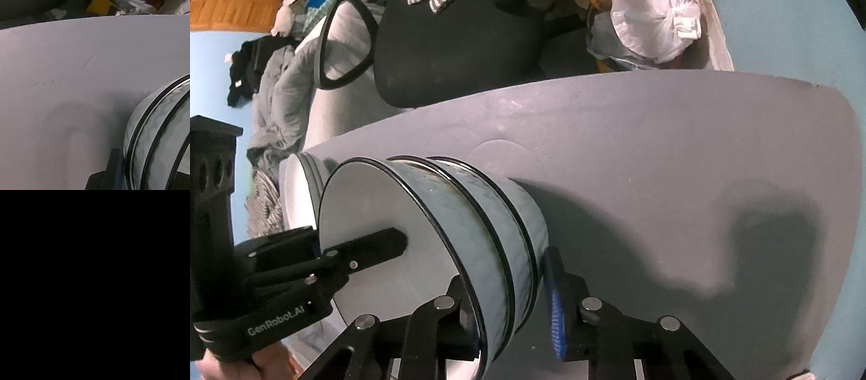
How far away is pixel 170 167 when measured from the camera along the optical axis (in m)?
0.074

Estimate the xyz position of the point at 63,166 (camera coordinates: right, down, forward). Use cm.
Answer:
(-2.7, 5.7, 17.1)

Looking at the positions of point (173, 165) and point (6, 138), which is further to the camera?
point (6, 138)

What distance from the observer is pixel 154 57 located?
171 mm

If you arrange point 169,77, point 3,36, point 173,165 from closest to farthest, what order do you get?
point 173,165 → point 3,36 → point 169,77

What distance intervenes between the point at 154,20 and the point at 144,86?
55 mm

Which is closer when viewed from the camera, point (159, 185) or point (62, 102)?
point (159, 185)

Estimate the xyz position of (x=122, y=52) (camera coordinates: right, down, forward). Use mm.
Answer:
(21, -33, 168)

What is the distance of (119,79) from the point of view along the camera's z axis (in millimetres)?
170

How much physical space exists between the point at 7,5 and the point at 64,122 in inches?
12.26

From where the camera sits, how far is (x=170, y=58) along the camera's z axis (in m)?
0.173

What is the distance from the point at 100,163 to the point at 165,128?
9.9 centimetres

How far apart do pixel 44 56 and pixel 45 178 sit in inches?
3.74

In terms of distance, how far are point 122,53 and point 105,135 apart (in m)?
0.066

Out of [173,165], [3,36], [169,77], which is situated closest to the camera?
[173,165]

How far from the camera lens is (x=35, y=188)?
17.0 cm

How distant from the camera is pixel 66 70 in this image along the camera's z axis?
164 millimetres

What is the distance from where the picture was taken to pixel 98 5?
2.207 ft

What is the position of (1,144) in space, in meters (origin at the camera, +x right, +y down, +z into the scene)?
(-0.076, 0.038, 0.163)

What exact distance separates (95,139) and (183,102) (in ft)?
0.321

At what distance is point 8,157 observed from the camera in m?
0.164

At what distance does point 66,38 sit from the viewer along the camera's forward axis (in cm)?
16.1

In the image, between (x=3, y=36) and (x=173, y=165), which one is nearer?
(x=173, y=165)
